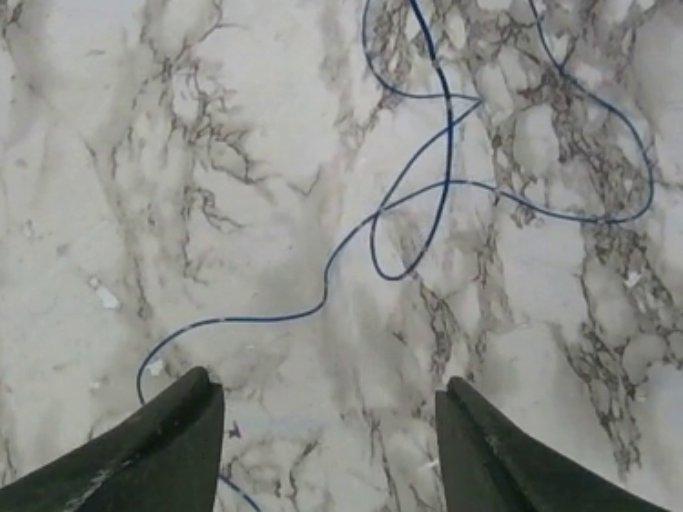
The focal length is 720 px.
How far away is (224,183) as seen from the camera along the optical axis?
0.354 m

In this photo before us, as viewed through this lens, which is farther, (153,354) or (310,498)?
(153,354)

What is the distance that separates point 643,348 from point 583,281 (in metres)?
0.040

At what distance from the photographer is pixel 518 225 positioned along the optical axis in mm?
342

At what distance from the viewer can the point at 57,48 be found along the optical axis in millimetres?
386

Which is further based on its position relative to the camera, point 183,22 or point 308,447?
point 183,22

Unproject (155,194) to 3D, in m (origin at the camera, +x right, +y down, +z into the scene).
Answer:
(-0.091, -0.030, 0.353)

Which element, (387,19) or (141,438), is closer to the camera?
(141,438)

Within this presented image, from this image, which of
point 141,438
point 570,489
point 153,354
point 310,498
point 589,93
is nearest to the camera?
point 570,489

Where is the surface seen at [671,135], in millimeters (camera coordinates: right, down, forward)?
(166, -60, 358)

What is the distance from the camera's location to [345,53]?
38.0 centimetres

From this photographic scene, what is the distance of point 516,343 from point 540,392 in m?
0.024

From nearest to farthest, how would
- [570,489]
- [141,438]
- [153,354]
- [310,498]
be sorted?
[570,489] → [141,438] → [310,498] → [153,354]

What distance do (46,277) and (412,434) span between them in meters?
0.185

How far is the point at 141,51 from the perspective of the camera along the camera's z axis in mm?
384

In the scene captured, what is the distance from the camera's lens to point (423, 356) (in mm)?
319

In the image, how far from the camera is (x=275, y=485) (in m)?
0.300

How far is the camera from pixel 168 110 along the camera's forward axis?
0.370 metres

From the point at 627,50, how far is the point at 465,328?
0.178 metres

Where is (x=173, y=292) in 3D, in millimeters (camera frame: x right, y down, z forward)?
(-78, 17, 334)

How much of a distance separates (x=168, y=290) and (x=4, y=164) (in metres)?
0.110

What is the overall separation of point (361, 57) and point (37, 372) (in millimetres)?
223

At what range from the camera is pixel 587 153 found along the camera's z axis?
1.166 ft
